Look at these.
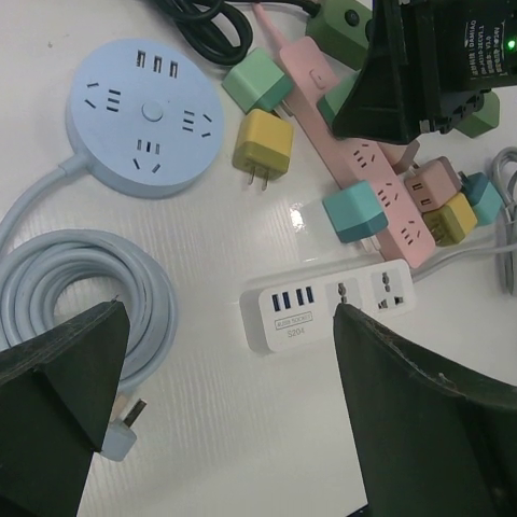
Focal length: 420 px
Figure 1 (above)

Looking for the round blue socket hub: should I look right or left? left
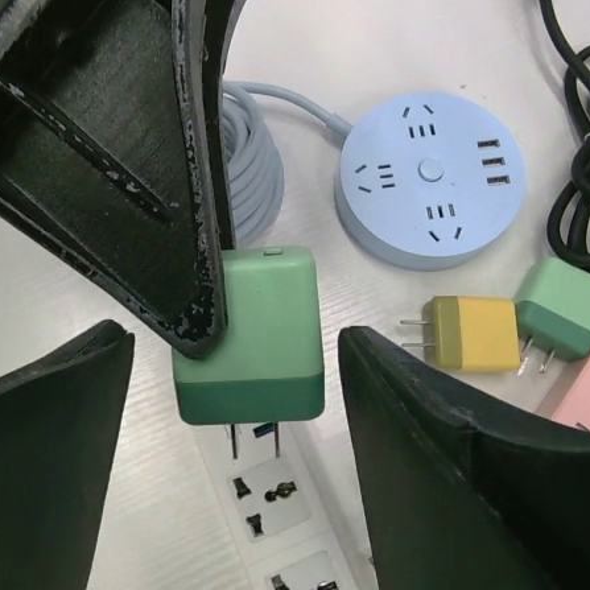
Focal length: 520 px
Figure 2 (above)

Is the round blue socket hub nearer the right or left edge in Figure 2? right
